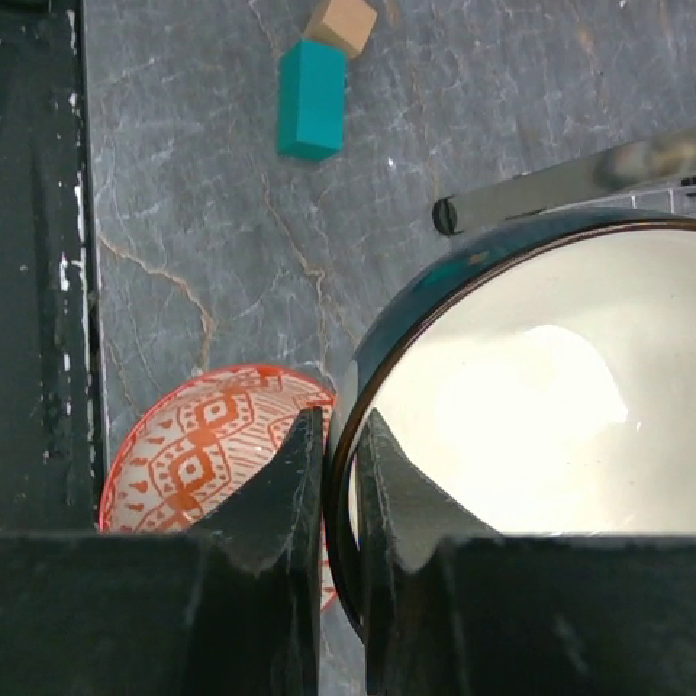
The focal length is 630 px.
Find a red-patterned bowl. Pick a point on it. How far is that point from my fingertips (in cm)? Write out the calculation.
Where the fingertips would meet: at (342, 420), depth ≈ 15.0 cm
Red-patterned bowl: at (205, 438), depth ≈ 29.0 cm
Forward = object depth − fingertip depth = 29.0 − 15.0 = 14.0 cm
Right of the fingertips ≈ -6.5 cm
Down from the fingertips ≈ 2.4 cm
Straight-line distance = √(forward² + right² + down²) = √(14.0² + (-6.5)² + 2.4²) = 15.6 cm
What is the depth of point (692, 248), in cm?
12.3
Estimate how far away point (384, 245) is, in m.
0.353
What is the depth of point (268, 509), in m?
0.086
